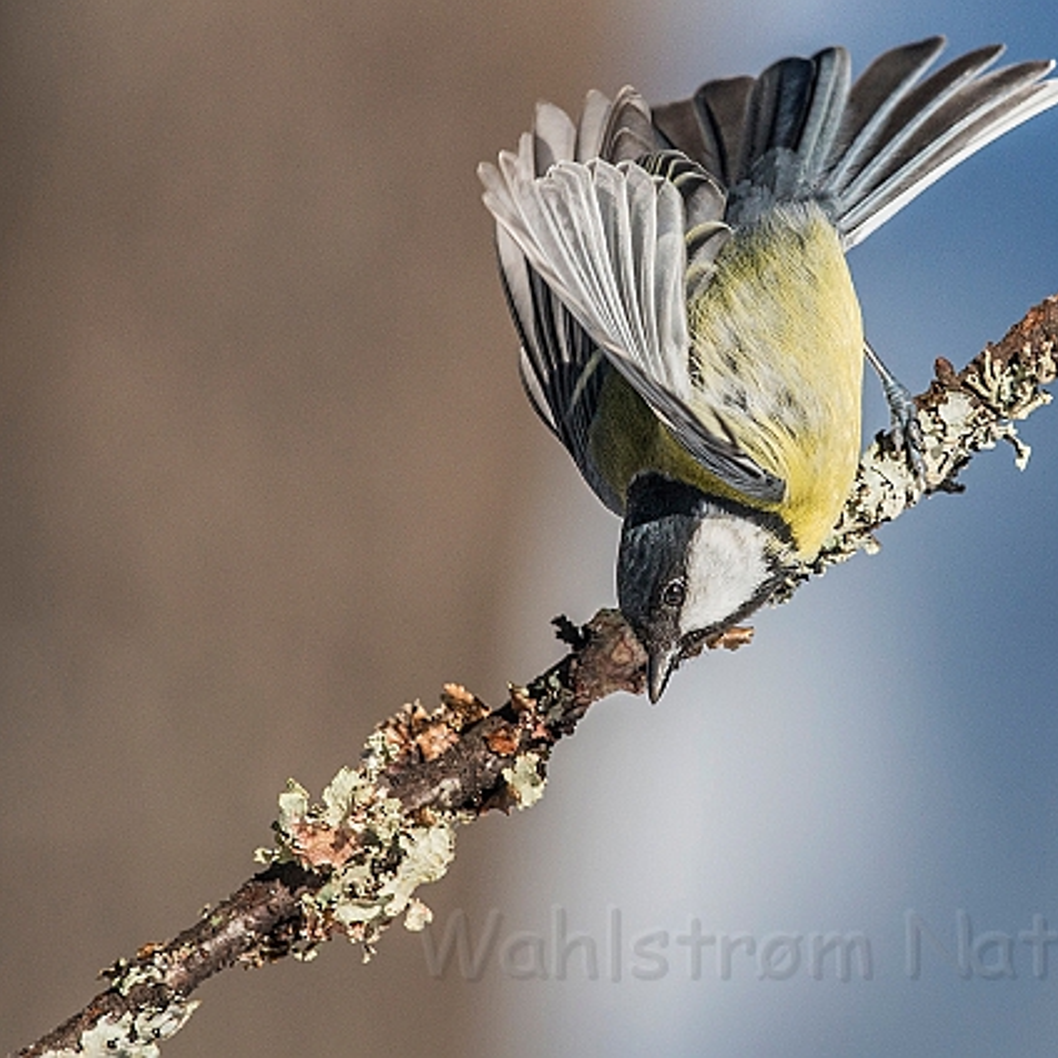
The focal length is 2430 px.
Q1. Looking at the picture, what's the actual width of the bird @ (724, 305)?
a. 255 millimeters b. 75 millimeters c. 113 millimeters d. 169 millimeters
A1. b

